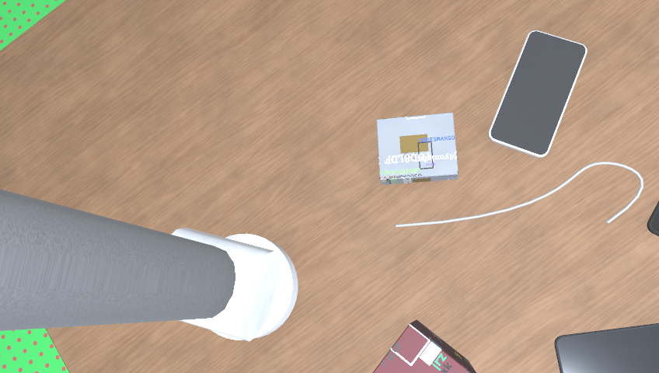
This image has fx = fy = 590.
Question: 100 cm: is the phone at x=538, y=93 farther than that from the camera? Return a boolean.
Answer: False

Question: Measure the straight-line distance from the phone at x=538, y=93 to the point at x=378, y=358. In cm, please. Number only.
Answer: 35.7

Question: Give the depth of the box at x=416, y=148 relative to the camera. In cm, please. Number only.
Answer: 68.2

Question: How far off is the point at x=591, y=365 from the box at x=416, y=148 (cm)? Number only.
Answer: 29.6

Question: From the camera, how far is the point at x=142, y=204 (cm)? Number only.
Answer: 75.7

